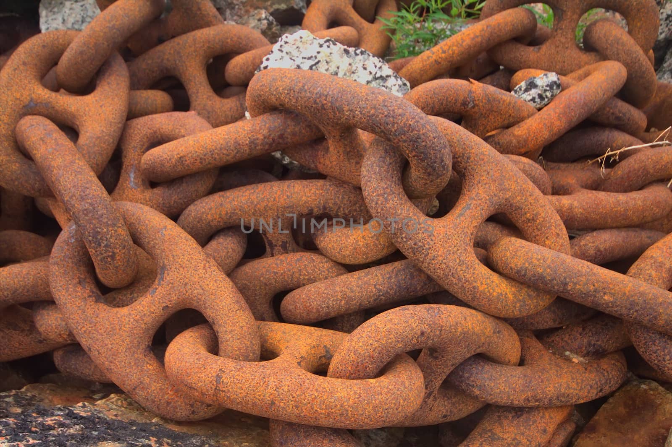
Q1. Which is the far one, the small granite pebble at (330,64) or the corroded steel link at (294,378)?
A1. the small granite pebble

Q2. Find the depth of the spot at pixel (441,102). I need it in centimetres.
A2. around 91.0 centimetres

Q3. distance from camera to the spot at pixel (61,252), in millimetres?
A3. around 840 millimetres

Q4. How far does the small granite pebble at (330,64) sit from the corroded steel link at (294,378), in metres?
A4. around 0.477 metres

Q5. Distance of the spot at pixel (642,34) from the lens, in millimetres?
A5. around 1110 millimetres

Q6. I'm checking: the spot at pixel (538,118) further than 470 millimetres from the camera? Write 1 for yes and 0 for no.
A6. 1

